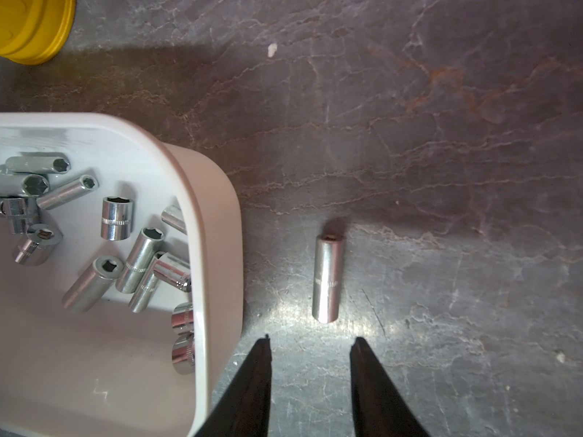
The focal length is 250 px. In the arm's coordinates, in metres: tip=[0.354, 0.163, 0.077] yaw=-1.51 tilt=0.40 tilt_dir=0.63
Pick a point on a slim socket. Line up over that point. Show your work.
Slim socket: at (149, 239)
Going straight down, the gripper lands at: (328, 295)
Error right in the image ≈ -0.124 m
Error up in the image ≈ 0.026 m
Image right, in the arm's axes = (cos(yaw), sin(yaw)) = (cos(-1.51), sin(-1.51)) = (0.061, -0.998)
Image up, in the arm's axes = (-sin(yaw), cos(yaw)) = (0.998, 0.061)
Move = error right × image right + error up × image up = -0.124 × (0.061, -0.998) + 0.026 × (0.998, 0.061) = (0.018, 0.125) m
Target = tip + move = (0.354, 0.163) + (0.018, 0.125) = (0.372, 0.288) m
Length of the move = √(0.018² + 0.125²) = 0.126 m
Lined up already (within 0.02 m)? 0.126 ≥ 0.02, so no
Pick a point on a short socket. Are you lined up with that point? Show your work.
Short socket: at (116, 226)
Going straight down, the gripper lands at: (328, 295)
Error right in the image ≈ -0.151 m
Error up in the image ≈ 0.033 m
Image right, in the arm's axes = (cos(yaw), sin(yaw)) = (cos(-1.51), sin(-1.51)) = (0.061, -0.998)
Image up, in the arm's axes = (-sin(yaw), cos(yaw)) = (0.998, 0.061)
Move = error right × image right + error up × image up = -0.151 × (0.061, -0.998) + 0.033 × (0.998, 0.061) = (0.024, 0.153) m
Target = tip + move = (0.354, 0.163) + (0.024, 0.153) = (0.378, 0.316) m
Length of the move = √(0.024² + 0.153²) = 0.155 m
Lined up (within 0.02 m)? 0.155 ≥ 0.02, so no
